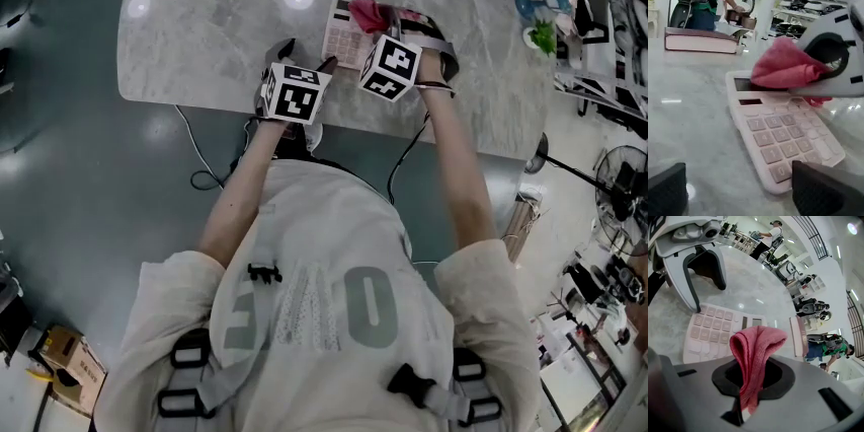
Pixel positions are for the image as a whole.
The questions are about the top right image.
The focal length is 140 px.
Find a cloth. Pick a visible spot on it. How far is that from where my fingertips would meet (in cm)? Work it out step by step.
Where the fingertips would meet: pixel (749, 160), depth ~ 11.0 cm
Cloth: pixel (788, 67), depth ~ 15.7 cm
Forward = object depth - fingertip depth = 15.7 - 11.0 = 4.7 cm
Right of the fingertips ~ 4.8 cm
Down from the fingertips ~ -8.6 cm
Straight-line distance = sqrt(forward**2 + right**2 + down**2) = sqrt(4.7**2 + 4.8**2 + (-8.6)**2) = 10.9 cm
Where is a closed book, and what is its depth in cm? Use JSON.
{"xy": [703, 40], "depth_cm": 38.2}
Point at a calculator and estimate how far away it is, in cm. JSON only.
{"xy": [788, 134], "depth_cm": 14.1}
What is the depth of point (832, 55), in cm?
15.7
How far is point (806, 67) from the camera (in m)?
0.139
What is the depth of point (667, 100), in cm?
17.5
